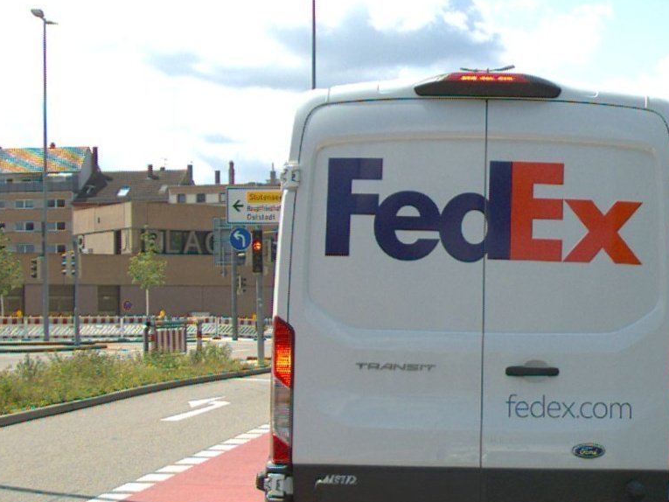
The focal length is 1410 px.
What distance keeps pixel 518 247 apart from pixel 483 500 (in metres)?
1.07

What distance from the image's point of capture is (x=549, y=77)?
6.21 m

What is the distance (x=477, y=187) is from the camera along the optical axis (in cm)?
626

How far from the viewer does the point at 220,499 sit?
11732 millimetres

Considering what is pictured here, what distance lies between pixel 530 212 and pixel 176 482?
24.0 ft

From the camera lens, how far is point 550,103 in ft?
20.5

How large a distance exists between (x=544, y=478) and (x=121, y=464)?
8.85 meters

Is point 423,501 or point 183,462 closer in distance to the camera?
point 423,501

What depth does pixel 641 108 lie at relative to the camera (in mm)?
6305

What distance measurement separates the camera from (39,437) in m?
17.1

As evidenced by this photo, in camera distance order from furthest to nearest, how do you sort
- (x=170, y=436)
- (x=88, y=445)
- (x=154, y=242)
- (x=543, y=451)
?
(x=154, y=242), (x=170, y=436), (x=88, y=445), (x=543, y=451)

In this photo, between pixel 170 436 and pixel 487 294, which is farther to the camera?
pixel 170 436

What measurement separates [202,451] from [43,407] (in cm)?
534

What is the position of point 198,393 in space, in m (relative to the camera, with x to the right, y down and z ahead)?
(-2.35, 2.38, 25.26)

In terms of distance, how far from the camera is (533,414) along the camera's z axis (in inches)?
240

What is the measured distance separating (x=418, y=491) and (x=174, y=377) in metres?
21.1

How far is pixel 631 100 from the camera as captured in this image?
20.6ft

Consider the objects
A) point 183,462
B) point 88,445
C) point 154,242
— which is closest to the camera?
point 183,462

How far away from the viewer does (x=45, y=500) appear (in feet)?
38.3

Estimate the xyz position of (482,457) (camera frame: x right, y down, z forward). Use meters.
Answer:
(0.64, 0.86, 6.11)

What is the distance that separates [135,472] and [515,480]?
800cm

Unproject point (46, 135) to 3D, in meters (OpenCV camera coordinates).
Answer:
(-11.24, -4.31, 58.31)

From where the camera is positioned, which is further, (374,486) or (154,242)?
(154,242)
